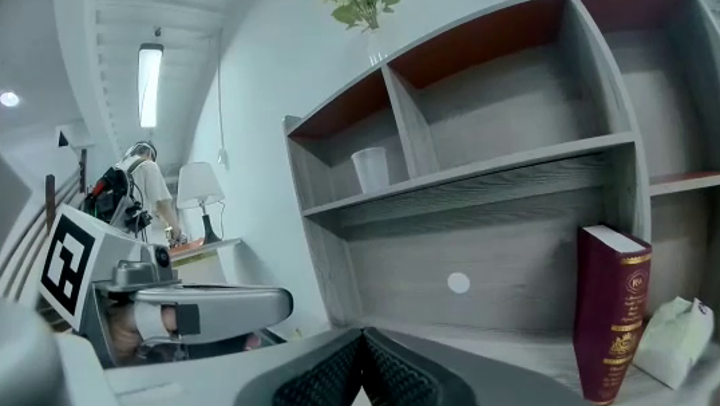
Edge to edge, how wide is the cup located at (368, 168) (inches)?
2.4 inches
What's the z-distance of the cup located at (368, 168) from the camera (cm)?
36.3 centimeters
